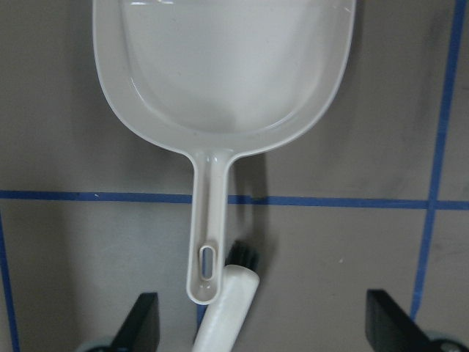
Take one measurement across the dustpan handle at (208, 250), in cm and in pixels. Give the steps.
Real size ≈ 13.0 cm
Opposite edges: (206, 304), (212, 152)
Size in pixels = √((212 - 206)² + (304 - 152)²) = 152 px
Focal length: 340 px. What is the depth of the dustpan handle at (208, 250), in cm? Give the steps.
Distance = focal length · real size / size in pixels = 340 · 13.0 / 152 = 29.1 cm
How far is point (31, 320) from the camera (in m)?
0.421
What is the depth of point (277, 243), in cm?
37.7
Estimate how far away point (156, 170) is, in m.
0.368
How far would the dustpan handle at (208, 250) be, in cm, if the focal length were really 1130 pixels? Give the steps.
Distance = focal length · real size / size in pixels = 1130 · 13.0 / 152 = 96.6 cm
